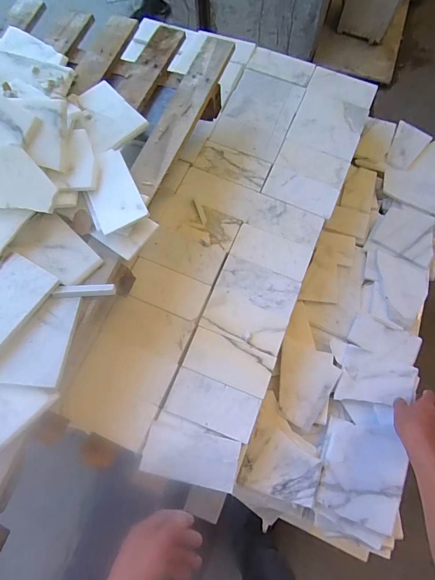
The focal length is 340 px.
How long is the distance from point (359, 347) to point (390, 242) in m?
0.281

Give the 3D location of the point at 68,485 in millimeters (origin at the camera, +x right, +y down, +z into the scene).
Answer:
(-569, 749, 1319)

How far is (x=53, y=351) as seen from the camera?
1.515 feet

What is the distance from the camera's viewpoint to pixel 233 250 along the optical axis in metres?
0.673

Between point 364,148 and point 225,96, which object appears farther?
point 364,148

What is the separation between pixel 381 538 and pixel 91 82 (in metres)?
0.981

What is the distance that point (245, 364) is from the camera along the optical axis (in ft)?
1.988

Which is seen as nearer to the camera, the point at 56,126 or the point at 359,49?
the point at 56,126

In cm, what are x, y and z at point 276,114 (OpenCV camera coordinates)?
(13.3, -39.6, 77.9)

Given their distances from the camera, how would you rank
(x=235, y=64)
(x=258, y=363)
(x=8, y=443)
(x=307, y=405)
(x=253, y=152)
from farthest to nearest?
1. (x=235, y=64)
2. (x=253, y=152)
3. (x=307, y=405)
4. (x=258, y=363)
5. (x=8, y=443)

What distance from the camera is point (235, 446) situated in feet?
1.838

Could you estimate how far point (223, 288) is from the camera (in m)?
0.647

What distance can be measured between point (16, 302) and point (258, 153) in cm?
55.6

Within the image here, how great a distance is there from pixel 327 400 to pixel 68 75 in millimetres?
761

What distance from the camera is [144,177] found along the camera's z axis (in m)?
0.569

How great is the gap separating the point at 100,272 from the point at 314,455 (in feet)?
1.656

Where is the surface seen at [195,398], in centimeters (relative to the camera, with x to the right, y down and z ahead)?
(-3.7, 18.4, 58.3)

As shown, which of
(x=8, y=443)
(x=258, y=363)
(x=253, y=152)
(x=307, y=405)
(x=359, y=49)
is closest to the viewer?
(x=8, y=443)

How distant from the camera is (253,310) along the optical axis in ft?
2.075

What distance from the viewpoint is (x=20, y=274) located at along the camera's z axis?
0.495 metres

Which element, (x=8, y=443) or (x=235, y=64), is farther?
(x=235, y=64)

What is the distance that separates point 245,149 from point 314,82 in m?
0.271

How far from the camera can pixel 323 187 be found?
725 millimetres
